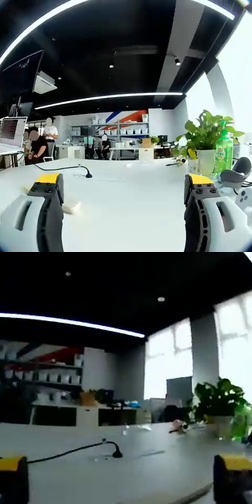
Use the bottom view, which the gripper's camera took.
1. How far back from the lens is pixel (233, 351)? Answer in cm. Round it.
224 centimeters
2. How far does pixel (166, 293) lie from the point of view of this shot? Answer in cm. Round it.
272 centimeters
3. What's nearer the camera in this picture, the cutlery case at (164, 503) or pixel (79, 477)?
The cutlery case at (164, 503)
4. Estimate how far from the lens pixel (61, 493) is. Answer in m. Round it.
0.29 meters
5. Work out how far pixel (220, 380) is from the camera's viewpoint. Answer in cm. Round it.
93 centimeters
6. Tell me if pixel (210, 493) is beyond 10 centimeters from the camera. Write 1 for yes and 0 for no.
1
